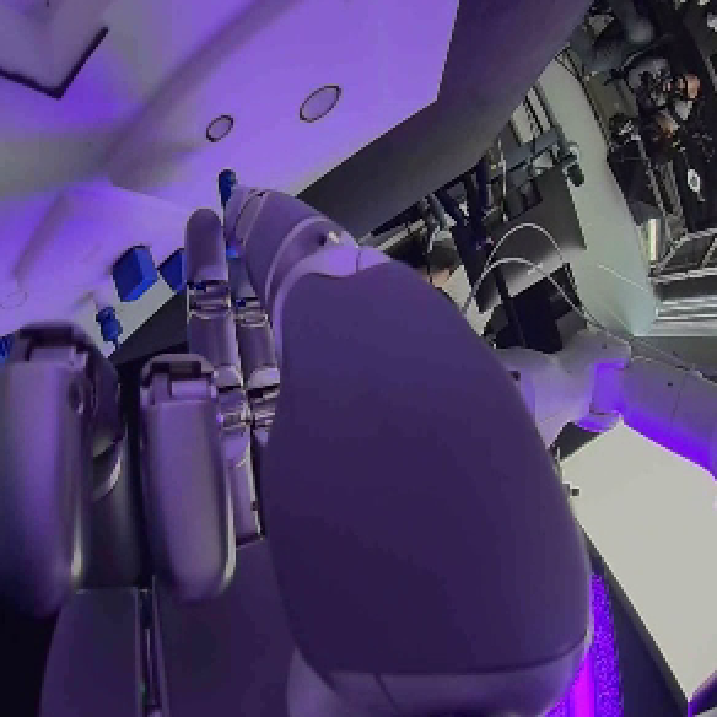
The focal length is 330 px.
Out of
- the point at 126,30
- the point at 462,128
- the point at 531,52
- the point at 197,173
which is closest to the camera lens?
the point at 126,30

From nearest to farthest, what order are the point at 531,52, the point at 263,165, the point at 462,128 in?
the point at 263,165, the point at 531,52, the point at 462,128

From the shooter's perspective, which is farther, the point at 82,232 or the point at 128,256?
the point at 128,256

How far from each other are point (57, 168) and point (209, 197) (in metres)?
0.09

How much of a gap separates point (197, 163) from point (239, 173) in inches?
1.35

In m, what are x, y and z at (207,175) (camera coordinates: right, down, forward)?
(-0.072, -0.071, 0.139)

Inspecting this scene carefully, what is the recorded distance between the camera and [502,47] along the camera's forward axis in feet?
0.64

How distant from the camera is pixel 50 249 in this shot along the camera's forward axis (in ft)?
0.33

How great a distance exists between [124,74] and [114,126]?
19 millimetres

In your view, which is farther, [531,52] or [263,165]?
[531,52]

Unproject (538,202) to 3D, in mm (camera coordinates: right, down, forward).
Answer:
(825, -547, 1319)

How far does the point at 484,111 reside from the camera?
1.057 feet

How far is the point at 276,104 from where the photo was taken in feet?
0.40

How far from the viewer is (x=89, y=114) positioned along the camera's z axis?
0.07 meters

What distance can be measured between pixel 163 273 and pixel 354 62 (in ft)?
0.50

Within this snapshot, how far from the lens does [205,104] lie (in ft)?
0.31

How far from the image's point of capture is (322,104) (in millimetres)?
143

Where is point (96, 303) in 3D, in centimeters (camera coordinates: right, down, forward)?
(-16.8, -2.7, 17.0)

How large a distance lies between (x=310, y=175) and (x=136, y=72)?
160 millimetres

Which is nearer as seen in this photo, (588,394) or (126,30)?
(126,30)

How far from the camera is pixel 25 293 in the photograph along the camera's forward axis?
0.366ft

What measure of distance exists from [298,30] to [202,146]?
56 millimetres

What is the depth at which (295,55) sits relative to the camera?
0.10m
